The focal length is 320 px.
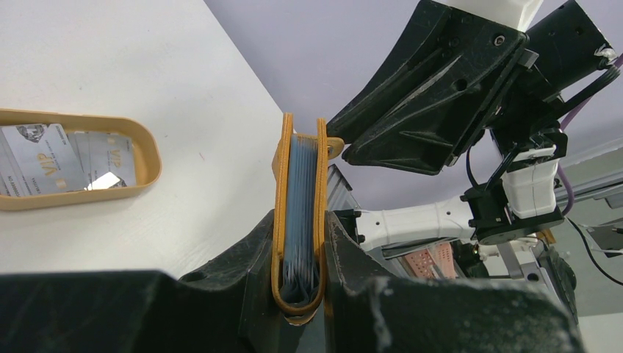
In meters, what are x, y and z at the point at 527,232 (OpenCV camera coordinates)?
(0.325, 0.079, 0.484)

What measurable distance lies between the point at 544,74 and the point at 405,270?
852mm

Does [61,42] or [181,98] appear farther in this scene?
[181,98]

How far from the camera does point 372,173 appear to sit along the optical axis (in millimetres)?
874

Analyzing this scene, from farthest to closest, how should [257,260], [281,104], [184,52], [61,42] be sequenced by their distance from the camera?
[281,104] → [184,52] → [61,42] → [257,260]

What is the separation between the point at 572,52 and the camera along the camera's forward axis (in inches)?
8.91

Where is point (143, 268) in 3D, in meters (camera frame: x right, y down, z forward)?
(-0.225, 0.114, 0.413)

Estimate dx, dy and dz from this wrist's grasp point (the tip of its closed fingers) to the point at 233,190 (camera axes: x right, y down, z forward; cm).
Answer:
(-14.5, 0.3, 43.1)

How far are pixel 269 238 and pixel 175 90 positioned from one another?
55.0cm

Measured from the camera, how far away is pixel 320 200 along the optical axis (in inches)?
4.41

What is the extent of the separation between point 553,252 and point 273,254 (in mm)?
750

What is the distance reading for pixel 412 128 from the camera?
0.20 m

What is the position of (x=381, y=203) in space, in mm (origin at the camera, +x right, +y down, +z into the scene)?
(187, 66, 910)

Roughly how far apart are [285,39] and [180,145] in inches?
15.27

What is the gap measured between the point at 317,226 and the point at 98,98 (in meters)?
0.48

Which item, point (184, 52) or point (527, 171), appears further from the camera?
point (184, 52)

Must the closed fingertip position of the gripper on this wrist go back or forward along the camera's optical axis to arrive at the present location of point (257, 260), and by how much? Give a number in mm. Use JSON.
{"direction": "back", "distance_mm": 64}

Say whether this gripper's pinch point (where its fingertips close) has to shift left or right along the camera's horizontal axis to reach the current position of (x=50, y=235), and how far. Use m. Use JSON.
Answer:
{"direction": "left", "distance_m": 0.291}

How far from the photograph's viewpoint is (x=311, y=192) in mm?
118

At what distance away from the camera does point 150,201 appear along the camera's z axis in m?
0.45

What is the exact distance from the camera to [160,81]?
54.9 centimetres

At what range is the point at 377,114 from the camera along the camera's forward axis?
21.0 centimetres

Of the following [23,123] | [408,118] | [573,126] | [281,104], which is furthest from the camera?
[281,104]

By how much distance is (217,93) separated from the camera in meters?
0.65

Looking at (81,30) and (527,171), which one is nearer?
(527,171)

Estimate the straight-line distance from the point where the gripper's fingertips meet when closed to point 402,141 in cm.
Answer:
9.5

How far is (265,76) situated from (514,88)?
0.66 metres
